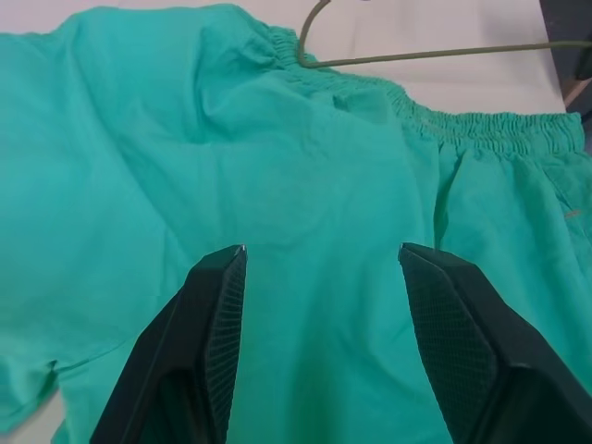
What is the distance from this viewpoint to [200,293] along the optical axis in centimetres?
7.4

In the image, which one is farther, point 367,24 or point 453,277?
point 367,24

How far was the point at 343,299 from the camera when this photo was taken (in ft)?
0.484

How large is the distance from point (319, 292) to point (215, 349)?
0.083 meters

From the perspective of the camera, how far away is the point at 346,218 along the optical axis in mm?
165

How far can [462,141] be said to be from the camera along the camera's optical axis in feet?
0.747

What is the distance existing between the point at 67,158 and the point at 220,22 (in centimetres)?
13.2

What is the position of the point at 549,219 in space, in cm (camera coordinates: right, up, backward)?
(13.4, 0.3, -19.0)

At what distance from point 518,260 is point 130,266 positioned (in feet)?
0.595

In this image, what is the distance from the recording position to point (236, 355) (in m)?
0.091

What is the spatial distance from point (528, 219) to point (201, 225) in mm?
173

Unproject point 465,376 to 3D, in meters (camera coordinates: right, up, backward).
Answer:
(0.032, -0.029, -0.068)

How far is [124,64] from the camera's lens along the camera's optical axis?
0.223m

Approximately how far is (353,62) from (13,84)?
0.220 meters

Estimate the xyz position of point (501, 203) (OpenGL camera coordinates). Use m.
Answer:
(0.112, 0.012, -0.195)

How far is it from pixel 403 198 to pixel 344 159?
1.36 inches

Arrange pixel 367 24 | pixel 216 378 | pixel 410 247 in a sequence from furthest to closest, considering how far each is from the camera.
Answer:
pixel 367 24 → pixel 410 247 → pixel 216 378

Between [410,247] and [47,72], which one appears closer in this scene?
[410,247]

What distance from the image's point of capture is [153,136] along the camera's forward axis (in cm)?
19.4

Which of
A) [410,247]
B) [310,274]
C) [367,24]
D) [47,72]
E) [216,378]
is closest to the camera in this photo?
[216,378]

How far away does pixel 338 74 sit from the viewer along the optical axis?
26.2cm

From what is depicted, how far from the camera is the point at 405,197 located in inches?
6.91

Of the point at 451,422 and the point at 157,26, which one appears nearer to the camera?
the point at 451,422
